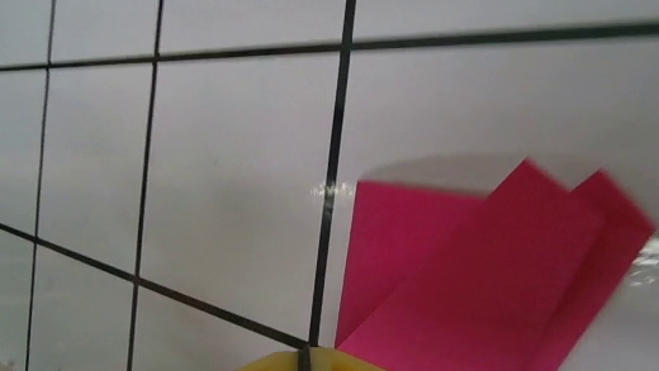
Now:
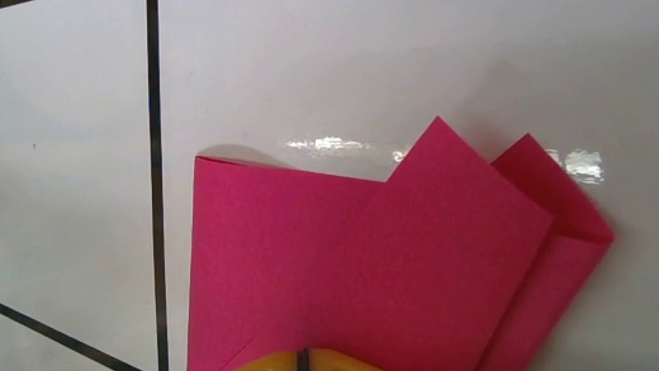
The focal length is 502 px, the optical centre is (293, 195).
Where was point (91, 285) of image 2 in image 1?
[254, 270]
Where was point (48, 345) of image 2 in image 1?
[201, 317]
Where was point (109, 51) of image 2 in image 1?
[300, 101]
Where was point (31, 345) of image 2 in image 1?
[182, 317]
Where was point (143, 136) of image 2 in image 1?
[322, 162]
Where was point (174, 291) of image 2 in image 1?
[332, 275]
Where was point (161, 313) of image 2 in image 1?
[318, 291]
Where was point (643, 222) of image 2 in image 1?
out of view
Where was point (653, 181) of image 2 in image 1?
out of view
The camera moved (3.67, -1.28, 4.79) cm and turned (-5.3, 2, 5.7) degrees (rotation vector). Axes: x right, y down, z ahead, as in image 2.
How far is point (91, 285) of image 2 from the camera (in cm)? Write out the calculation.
In image 1: (254, 270)
Lens distortion: small
Without the rotation = (254, 270) rotated by (5.3, -2, -5.7) degrees = (242, 228)
Parallax in x = 242 − 91 = 151 px
Pixels from centre = 242 − 293 = -51 px
Depth = (focal length × move right − pixels from centre × move ahead) / parallax = (502 × 3.67 − (-51) × 4.79) / 151 = (1842.34 − (-244.29)) / 151 = 2086.63 / 151 = 13.8 cm
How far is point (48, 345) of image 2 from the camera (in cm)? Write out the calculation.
In image 1: (201, 317)
Lens distortion: small
Without the rotation = (201, 317) rotated by (5.3, -2, -5.7) degrees = (195, 279)
Parallax in x = 195 − 48 = 147 px
Pixels from centre = 195 − 293 = -98 px
Depth = (focal length × move right − pixels from centre × move ahead) / parallax = (502 × 3.67 − (-98) × 4.79) / 147 = (1842.34 − (-469.42)) / 147 = 2311.76 / 147 = 15.7 cm
